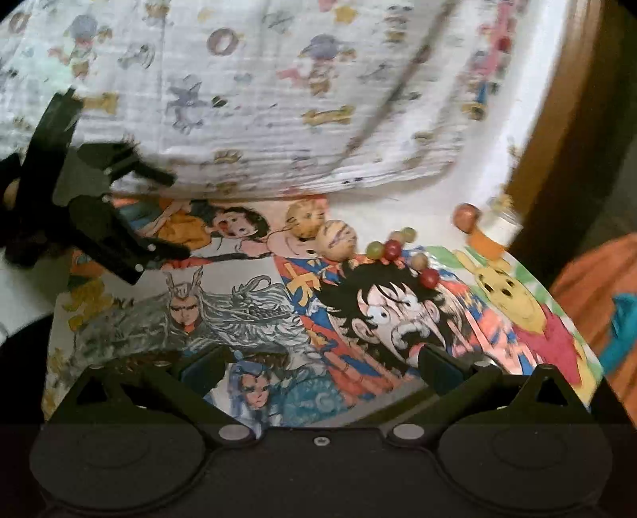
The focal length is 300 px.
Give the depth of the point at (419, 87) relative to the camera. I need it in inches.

15.1 in

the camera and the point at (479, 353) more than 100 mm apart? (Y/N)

Y

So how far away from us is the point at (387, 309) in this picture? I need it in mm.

340 mm

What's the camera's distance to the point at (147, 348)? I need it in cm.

21.2 cm

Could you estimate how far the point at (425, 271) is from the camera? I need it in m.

0.393 m

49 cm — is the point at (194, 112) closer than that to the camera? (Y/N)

Y

